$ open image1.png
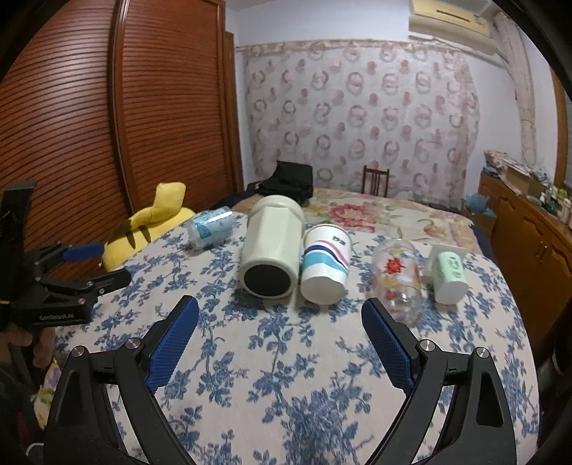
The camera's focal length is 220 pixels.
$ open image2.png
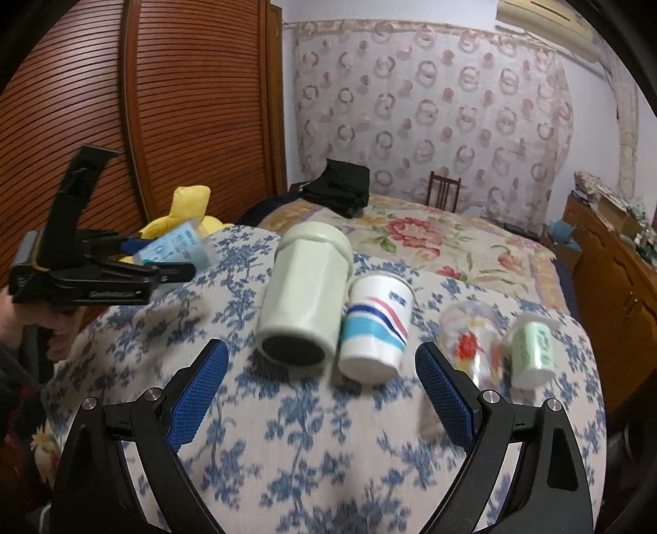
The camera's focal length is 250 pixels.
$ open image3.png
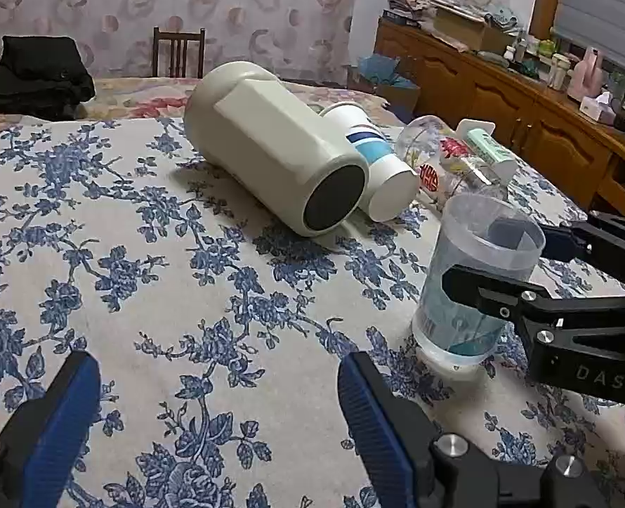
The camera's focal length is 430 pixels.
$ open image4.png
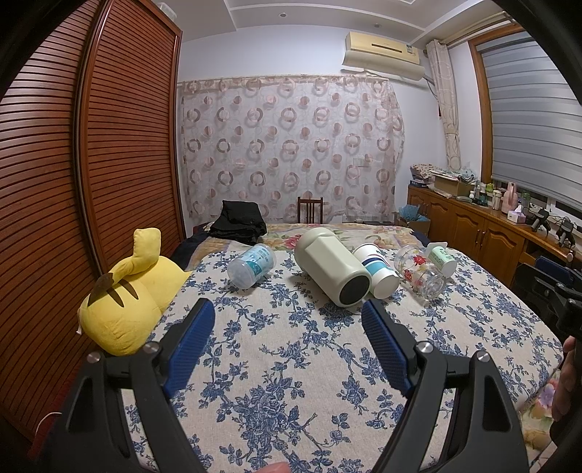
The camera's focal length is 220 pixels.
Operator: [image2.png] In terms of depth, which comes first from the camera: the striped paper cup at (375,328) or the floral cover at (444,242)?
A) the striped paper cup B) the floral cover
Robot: A
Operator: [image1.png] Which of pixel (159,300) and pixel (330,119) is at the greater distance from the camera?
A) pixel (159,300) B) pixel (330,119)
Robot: B
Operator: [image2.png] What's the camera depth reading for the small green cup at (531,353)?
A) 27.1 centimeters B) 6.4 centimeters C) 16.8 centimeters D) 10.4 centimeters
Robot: C
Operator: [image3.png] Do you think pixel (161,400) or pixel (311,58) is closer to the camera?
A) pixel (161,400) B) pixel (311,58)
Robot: A
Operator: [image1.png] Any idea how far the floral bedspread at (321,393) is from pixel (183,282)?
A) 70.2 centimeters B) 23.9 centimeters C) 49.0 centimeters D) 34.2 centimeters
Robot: B
